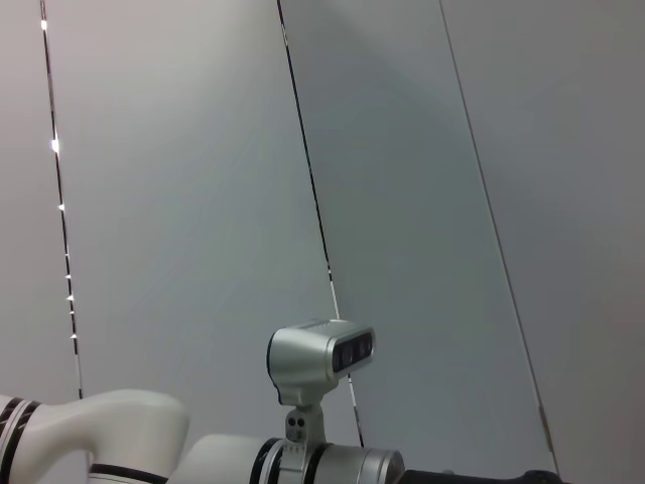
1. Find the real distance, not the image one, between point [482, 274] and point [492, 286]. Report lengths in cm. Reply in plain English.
They're about 2.0 centimetres apart.
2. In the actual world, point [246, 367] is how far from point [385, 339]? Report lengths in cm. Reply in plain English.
About 21.9 centimetres apart.
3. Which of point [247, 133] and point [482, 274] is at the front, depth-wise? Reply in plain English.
Point [482, 274] is nearer.
